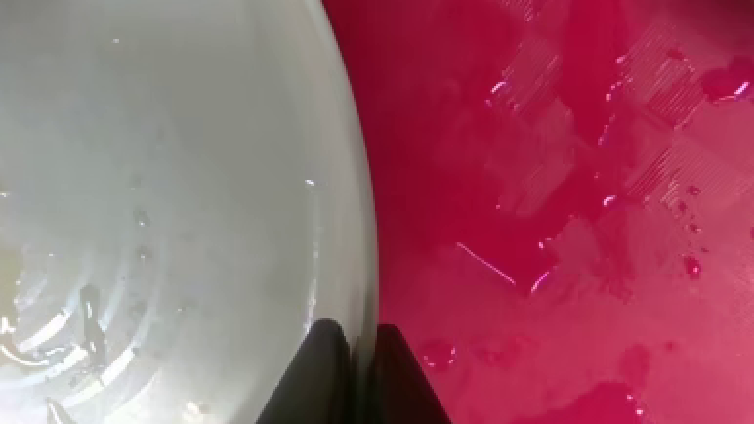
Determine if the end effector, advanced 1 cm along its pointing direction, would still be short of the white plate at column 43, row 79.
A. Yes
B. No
A
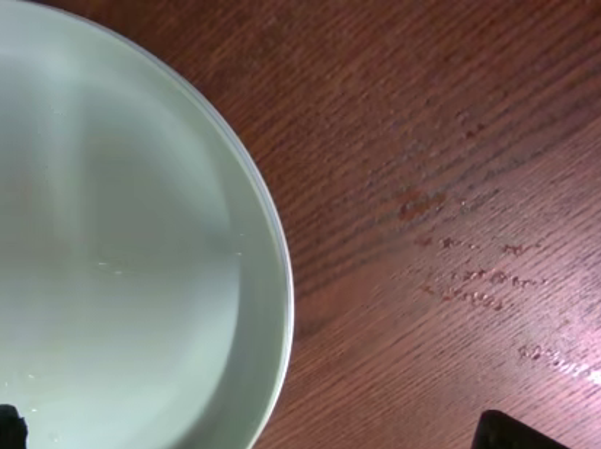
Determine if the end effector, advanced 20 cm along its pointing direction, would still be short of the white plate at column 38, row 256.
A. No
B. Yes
A
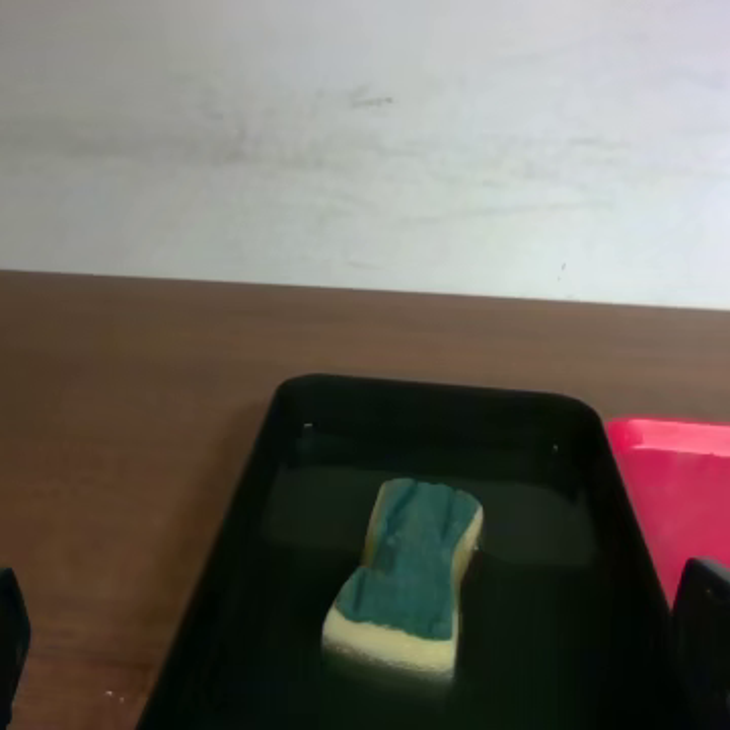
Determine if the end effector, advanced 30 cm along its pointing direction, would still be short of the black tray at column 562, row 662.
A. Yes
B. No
B
